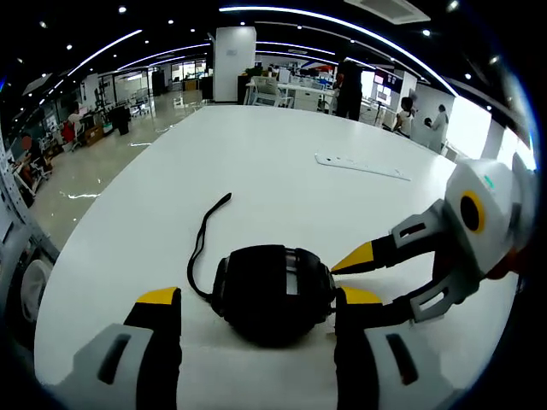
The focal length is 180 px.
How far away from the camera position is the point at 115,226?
20.3 cm

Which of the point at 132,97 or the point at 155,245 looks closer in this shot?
the point at 155,245

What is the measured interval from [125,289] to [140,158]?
0.339 m

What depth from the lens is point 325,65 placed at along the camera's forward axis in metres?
4.386

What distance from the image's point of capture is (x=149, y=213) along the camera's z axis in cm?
23.1

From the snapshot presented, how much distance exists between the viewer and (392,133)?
0.837 metres

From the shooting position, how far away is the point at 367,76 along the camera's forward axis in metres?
3.612

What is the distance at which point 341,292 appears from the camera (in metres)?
0.091

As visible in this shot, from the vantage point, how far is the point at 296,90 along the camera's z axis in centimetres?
255.5

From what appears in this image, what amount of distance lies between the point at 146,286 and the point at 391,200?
16.79 inches

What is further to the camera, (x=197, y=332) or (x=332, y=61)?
(x=332, y=61)

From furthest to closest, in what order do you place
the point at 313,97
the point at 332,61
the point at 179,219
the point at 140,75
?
the point at 332,61 > the point at 140,75 > the point at 313,97 > the point at 179,219

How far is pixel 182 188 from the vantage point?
27.9cm

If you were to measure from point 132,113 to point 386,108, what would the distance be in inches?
255.30

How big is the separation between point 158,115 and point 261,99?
106.48 inches

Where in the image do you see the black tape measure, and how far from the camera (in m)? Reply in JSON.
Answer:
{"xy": [272, 289], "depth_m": 0.089}

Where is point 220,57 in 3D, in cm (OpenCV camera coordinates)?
(-129.0, -422.9, 372.4)

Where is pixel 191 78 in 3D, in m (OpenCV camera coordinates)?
(-2.378, -4.105, 4.349)
